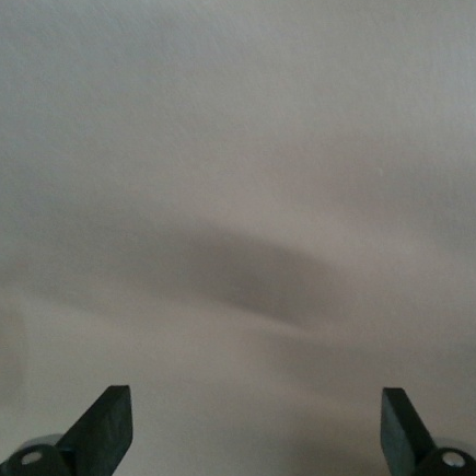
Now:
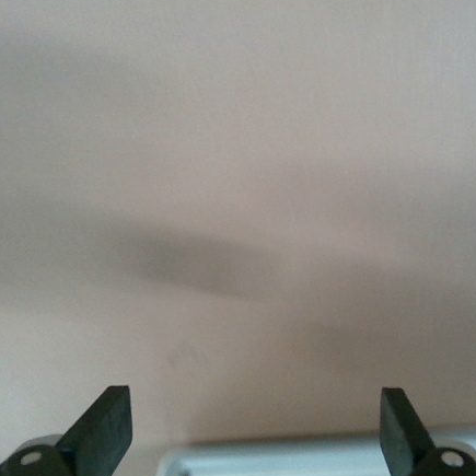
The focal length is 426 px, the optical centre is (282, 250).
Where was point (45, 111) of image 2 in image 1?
[216, 364]
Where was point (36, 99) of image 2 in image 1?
[210, 354]
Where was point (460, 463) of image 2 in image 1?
on the gripper
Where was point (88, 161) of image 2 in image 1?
[249, 404]
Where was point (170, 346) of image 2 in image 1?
out of view
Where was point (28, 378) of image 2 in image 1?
out of view
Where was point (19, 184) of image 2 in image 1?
[182, 414]
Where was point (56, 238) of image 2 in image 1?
[208, 457]
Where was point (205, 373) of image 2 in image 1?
out of view
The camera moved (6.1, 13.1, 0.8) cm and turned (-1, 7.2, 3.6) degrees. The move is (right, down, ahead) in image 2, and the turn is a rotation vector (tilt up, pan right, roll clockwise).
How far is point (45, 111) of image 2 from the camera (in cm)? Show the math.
Same point in image 1: (216, 364)
Lens distortion: small
Without the rotation = (216, 364) rotated by (1, -7.2, -3.6) degrees = (168, 365)
Disparity in y = 365 − 111 = 254 px
Pixels from centre = 365 − 250 = 115 px
Depth = (focal length × move down − pixels from centre × move ahead) / disparity = (426 × 13.1 − 115 × 0.8) / 254 = (5580.6 − 92) / 254 = 5488.6 / 254 = 21.6 cm
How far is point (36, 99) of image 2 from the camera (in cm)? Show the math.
Same point in image 1: (210, 354)
Lens distortion: small
Without the rotation = (210, 354) rotated by (1, -7.2, -3.6) degrees = (161, 355)
Disparity in y = 355 − 99 = 256 px
Pixels from centre = 355 − 250 = 105 px
Depth = (focal length × move down − pixels from centre × move ahead) / disparity = (426 × 13.1 − 105 × 0.8) / 256 = (5580.6 − 84) / 256 = 5496.6 / 256 = 21.5 cm
